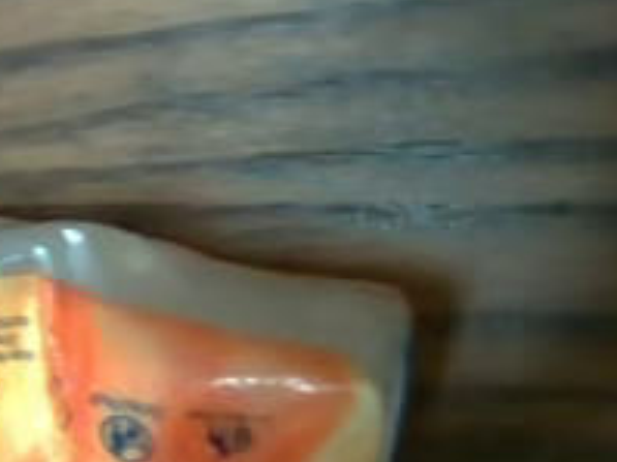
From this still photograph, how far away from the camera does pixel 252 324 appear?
0.090 m

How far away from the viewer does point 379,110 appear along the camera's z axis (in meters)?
0.091

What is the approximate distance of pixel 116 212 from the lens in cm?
10.0

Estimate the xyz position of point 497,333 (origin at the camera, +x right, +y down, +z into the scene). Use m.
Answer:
(0.017, 0.009, 0.093)

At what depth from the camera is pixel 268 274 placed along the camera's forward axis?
96mm

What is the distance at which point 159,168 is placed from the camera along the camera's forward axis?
9.8 centimetres

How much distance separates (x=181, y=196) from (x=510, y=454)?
40 mm

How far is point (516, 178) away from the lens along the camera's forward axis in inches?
3.53

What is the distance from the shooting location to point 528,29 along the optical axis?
8.7cm

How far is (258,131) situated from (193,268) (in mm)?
14

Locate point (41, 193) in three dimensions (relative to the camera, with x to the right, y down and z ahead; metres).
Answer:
(-0.027, -0.004, 0.101)

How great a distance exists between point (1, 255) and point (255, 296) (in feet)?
0.082

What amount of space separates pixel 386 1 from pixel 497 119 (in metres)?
0.014

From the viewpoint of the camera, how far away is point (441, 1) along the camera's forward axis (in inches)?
3.49

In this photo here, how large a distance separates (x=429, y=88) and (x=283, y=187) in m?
0.016

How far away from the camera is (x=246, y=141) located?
3.74 inches

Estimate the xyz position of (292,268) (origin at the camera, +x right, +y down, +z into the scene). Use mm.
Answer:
(-2, 4, 96)

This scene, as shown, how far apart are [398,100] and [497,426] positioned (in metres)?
0.031
